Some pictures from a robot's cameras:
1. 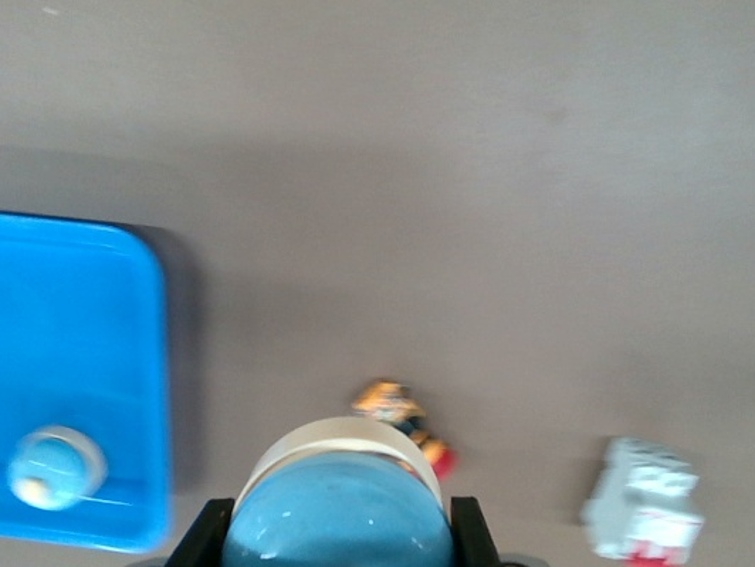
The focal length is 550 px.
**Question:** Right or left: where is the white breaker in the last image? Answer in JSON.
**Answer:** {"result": "right"}

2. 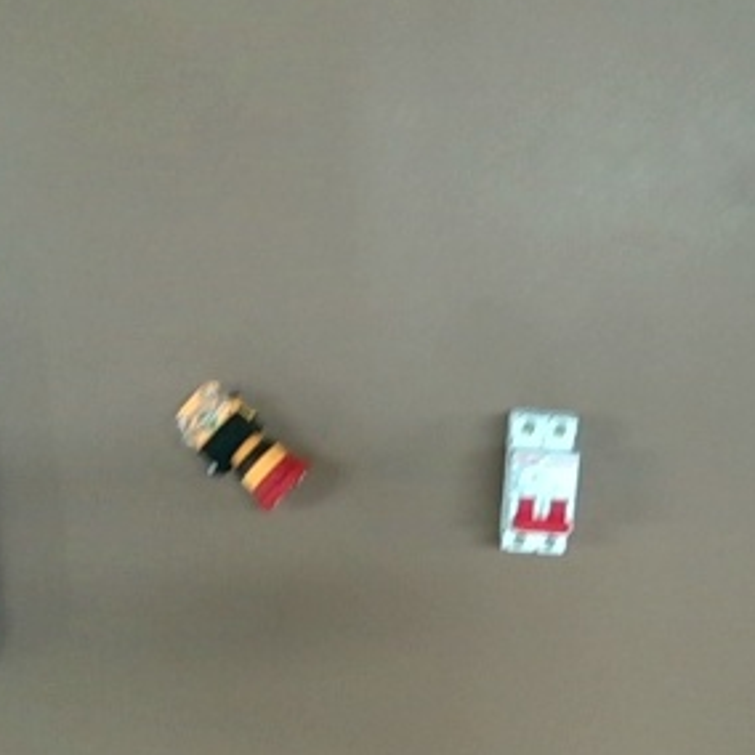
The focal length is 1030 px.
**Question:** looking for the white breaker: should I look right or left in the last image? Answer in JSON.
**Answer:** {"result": "right"}

